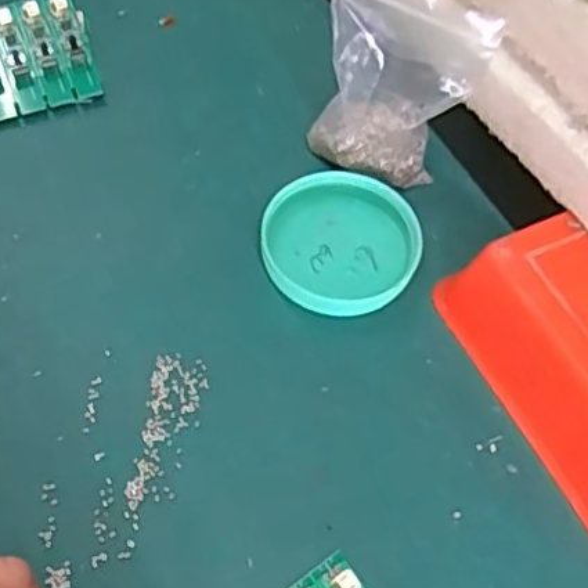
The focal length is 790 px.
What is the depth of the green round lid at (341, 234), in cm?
34.3
